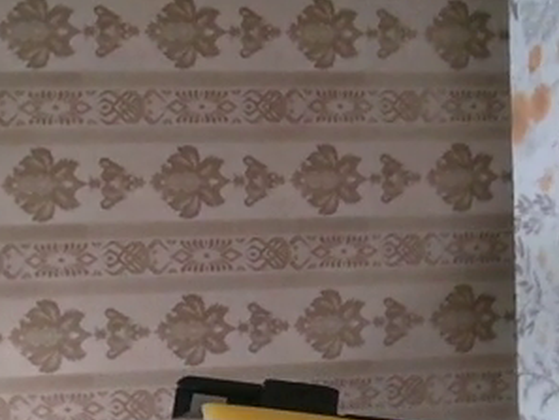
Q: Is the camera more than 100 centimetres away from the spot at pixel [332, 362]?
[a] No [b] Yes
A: a
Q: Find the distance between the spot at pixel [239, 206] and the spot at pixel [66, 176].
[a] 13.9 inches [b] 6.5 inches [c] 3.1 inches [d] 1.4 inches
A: b
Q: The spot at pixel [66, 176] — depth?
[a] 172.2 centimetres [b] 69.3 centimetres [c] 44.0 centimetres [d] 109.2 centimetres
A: b
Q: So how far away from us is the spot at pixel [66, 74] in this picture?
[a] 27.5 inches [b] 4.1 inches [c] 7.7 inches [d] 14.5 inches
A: a
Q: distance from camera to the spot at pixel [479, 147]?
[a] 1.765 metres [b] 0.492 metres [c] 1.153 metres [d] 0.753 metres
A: d
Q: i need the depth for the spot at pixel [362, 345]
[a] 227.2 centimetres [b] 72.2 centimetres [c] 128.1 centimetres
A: b
